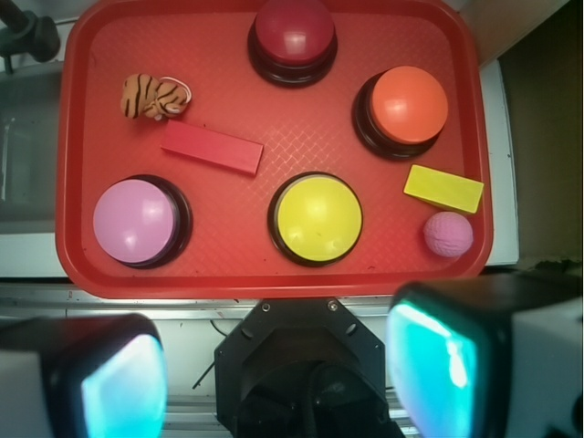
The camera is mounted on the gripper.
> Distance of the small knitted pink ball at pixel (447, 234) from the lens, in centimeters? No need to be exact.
25 centimeters
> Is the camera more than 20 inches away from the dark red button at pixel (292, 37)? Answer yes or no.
no
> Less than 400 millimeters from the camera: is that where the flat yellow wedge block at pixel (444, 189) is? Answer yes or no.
yes
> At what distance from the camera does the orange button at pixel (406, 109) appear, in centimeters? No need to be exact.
26 centimeters
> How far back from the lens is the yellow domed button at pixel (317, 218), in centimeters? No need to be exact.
24 centimeters
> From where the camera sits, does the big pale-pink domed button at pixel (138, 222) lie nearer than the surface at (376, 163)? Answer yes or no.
yes
